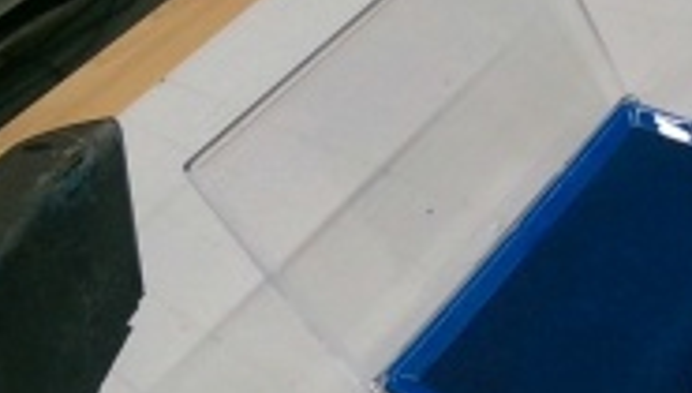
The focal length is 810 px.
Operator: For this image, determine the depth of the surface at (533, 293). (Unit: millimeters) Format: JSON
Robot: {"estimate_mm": 235}
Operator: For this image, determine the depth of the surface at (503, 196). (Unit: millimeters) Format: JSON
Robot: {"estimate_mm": 275}
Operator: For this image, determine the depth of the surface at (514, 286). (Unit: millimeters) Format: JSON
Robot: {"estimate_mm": 239}
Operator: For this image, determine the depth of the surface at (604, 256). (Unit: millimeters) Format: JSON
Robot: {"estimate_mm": 237}
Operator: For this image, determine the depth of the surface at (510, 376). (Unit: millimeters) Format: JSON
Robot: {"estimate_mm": 219}
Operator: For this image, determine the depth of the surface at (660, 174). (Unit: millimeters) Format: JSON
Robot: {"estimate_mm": 252}
